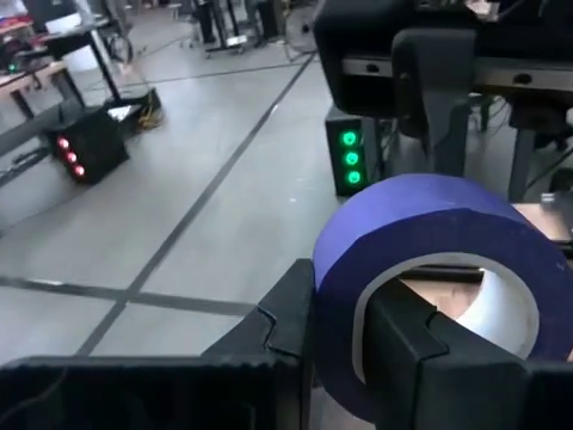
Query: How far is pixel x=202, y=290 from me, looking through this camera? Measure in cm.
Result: 185 cm
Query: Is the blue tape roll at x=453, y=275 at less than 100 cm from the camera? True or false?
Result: true
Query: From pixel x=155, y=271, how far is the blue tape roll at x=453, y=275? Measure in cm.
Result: 179 cm
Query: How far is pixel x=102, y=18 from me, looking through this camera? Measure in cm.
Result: 361 cm
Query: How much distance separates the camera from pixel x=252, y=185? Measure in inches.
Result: 100 in
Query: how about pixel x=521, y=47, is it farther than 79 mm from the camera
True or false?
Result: true
